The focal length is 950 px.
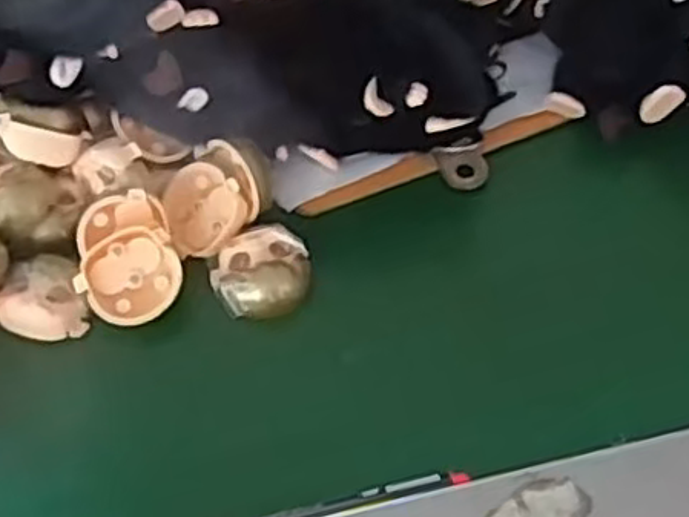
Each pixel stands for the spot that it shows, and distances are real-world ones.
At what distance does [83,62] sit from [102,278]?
0.362ft

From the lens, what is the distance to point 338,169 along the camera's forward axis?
53.2 cm

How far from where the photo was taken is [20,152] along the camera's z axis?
1.623 feet

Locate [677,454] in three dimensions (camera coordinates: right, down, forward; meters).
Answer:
(0.143, 0.084, 0.418)

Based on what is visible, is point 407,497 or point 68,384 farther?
point 68,384

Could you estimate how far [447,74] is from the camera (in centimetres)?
48.7

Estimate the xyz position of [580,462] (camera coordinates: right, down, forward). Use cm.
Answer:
(10.2, 8.7, 41.7)

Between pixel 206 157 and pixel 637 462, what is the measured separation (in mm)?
265

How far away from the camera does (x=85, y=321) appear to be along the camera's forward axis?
48.0cm

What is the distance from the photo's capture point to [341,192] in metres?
0.529

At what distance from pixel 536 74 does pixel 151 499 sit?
33.0 centimetres

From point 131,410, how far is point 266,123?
16.9 centimetres

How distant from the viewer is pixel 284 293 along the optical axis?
1.601 feet

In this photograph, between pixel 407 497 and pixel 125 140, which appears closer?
pixel 407 497

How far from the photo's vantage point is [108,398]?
47.5 cm

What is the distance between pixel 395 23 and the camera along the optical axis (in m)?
0.489

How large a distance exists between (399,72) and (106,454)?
0.800ft

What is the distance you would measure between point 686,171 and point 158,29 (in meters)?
0.322

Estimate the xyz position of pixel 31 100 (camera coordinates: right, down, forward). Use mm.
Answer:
(-169, -85, 501)

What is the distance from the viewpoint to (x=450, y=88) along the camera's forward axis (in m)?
0.489
